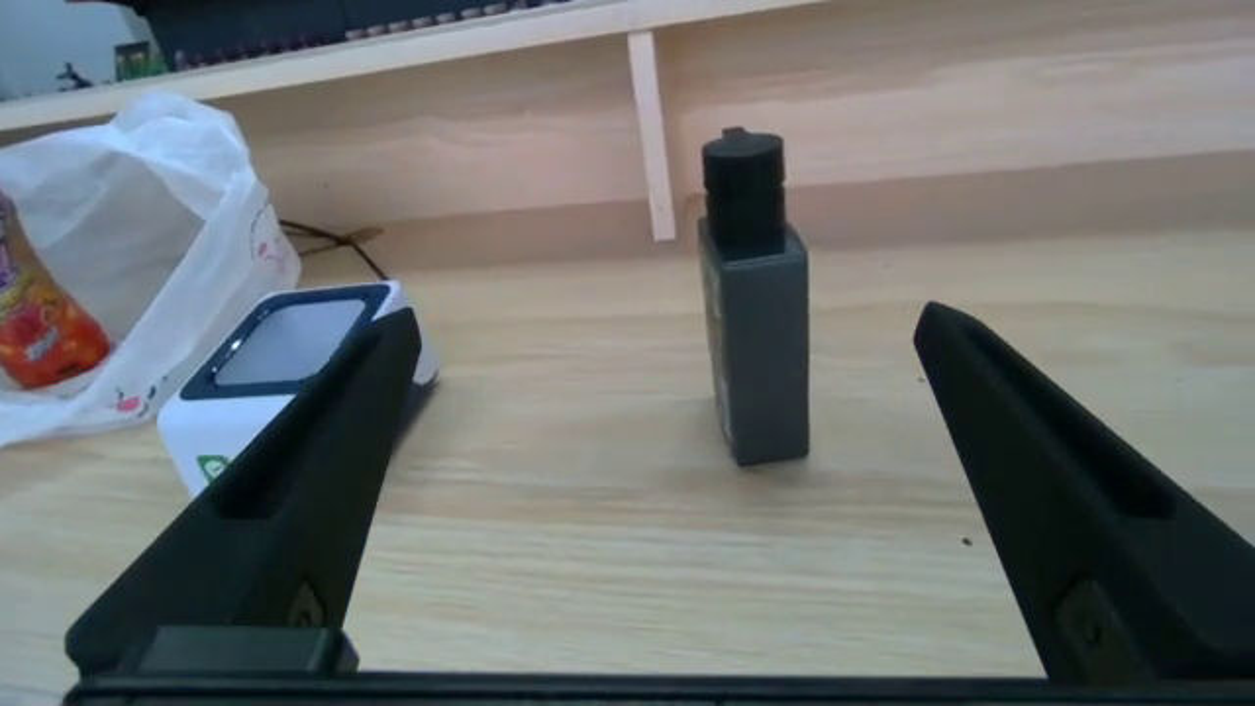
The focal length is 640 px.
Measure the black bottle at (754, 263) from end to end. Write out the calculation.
Actual size ≈ 13.9 cm
Endpoints: (743, 131), (771, 461)
Apparent size = √((771 − 743)² + (461 − 131)²) = 331 px
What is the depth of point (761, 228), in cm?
24.0
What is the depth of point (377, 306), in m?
0.34
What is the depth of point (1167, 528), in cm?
7.1
